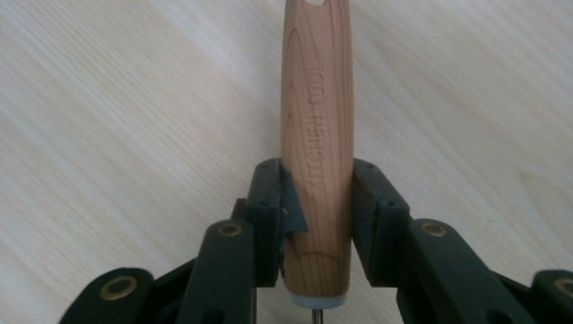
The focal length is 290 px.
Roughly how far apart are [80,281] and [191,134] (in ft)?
0.27

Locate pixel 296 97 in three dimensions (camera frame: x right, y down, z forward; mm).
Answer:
(3, -19, 88)

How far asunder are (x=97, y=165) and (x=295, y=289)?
0.11 meters

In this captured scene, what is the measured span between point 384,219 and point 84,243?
0.13m

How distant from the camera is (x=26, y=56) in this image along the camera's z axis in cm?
13.8

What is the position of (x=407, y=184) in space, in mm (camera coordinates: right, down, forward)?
(60, 11, 143)

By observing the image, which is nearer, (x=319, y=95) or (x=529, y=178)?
(x=319, y=95)

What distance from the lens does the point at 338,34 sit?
8.6 centimetres

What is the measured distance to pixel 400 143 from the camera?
14.4 centimetres

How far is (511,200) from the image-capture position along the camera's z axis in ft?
0.48

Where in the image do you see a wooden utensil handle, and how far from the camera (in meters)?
(315,101), 0.086 meters

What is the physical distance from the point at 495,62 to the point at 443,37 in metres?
0.03

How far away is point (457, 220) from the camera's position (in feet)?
0.47

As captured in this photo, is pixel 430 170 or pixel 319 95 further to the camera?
pixel 430 170

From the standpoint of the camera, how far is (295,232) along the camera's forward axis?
0.09 meters

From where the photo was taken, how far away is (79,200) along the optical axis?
13.4cm

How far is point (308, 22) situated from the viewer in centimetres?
8.5

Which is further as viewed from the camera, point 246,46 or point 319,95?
point 246,46
